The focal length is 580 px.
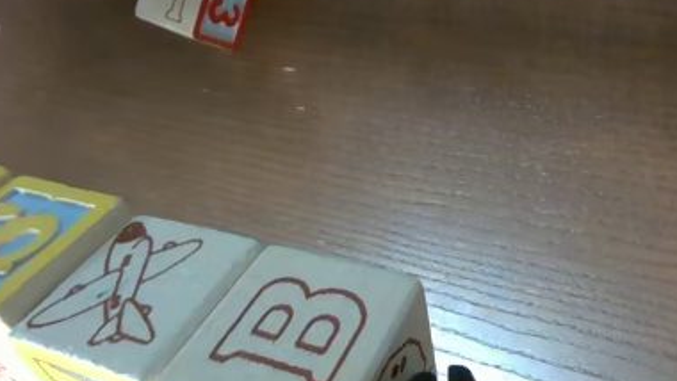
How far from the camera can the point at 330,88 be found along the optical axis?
0.827 feet

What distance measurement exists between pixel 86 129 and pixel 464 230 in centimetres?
20.1

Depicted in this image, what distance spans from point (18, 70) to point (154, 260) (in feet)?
0.896

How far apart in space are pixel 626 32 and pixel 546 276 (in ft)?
0.314

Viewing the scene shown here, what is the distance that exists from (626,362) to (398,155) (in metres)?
0.120

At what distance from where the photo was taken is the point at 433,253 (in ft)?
0.770

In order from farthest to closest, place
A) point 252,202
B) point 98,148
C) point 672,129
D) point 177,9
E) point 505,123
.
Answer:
point 98,148, point 252,202, point 177,9, point 505,123, point 672,129

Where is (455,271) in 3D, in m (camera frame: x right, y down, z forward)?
(0.048, 0.033, 0.231)

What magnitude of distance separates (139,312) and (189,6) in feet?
0.583

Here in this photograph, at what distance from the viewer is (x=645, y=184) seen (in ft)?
0.646

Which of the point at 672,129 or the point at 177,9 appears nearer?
the point at 672,129

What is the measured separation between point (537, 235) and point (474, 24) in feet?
0.284

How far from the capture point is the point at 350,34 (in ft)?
0.809

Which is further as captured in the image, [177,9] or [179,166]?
[179,166]

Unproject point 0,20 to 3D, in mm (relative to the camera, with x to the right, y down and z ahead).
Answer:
(-175, -89, 335)

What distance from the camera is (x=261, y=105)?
26.7 cm

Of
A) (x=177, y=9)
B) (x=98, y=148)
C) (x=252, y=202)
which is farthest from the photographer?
(x=98, y=148)

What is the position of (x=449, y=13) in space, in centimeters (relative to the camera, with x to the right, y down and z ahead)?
(4.5, -7.0, 22.7)

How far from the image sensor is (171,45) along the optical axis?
11.31 inches

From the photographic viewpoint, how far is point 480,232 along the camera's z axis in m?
0.225

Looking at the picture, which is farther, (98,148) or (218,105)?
(98,148)

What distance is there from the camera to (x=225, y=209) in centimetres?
27.9

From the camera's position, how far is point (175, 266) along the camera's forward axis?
10.3 centimetres
